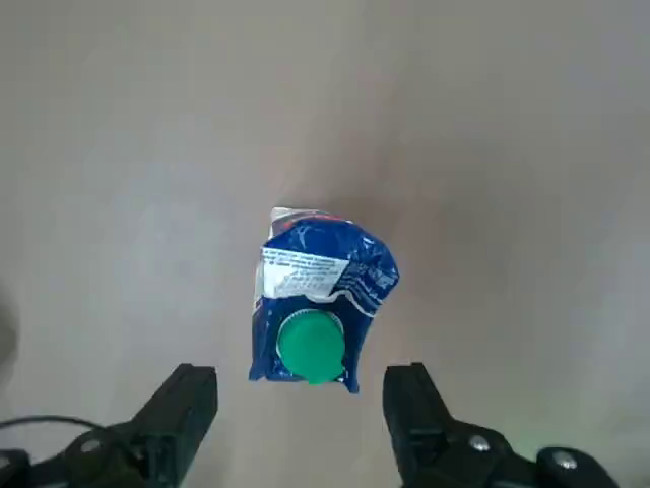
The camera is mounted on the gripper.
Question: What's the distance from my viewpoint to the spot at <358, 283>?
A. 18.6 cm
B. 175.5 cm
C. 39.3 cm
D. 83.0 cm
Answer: A

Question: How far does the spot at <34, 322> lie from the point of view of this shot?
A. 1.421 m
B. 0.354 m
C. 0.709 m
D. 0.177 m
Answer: B

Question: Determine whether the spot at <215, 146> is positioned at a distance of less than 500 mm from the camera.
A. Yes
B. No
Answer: A

